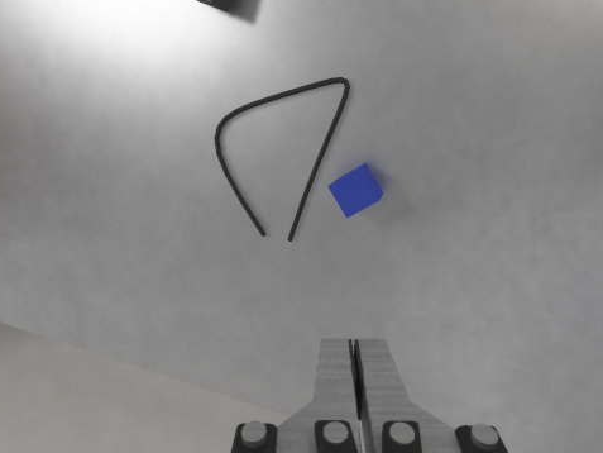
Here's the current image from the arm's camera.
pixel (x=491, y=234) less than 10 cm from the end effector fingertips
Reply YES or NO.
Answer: NO
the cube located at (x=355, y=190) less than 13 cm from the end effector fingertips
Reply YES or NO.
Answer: NO
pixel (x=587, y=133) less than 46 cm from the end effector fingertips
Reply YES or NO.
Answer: YES
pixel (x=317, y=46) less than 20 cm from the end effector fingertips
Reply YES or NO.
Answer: NO
